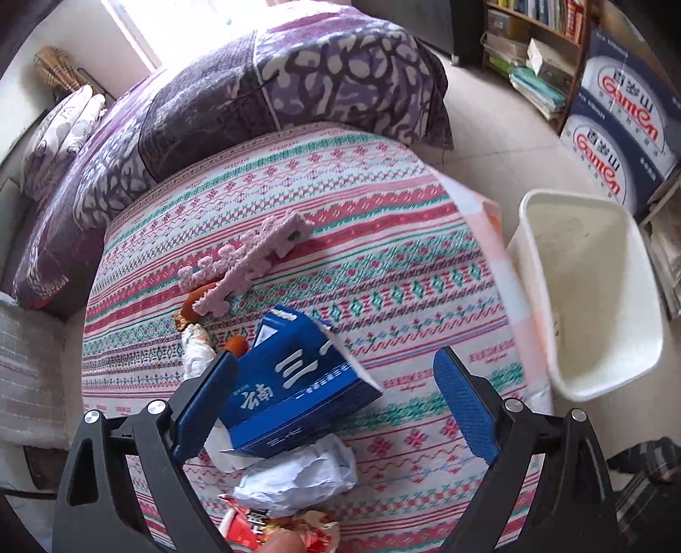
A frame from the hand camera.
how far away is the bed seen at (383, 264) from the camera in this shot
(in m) 0.220 m.
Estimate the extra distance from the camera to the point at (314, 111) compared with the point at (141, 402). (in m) 0.124 m.
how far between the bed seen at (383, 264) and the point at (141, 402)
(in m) 0.319 m.
